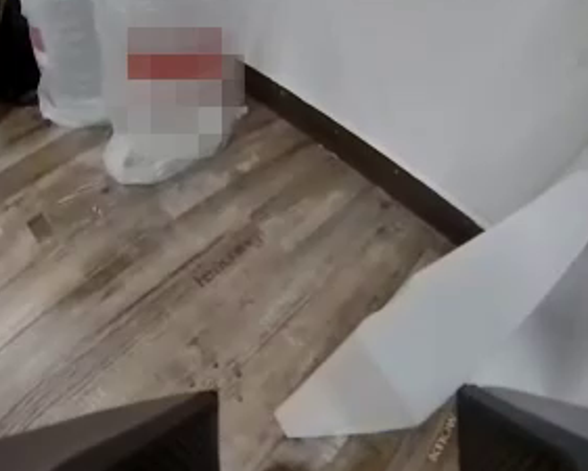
front-most of the spot at pixel <222, 354>, the spot at pixel <160, 212> ... The spot at pixel <222, 354>.
front-most of the spot at pixel <252, 162>, the spot at pixel <310, 245> ... The spot at pixel <310, 245>.
front-most of the spot at pixel <566, 93>, the spot at pixel <323, 19> ... The spot at pixel <566, 93>.
the spot at pixel <304, 319> depth from viewpoint ... 497mm.
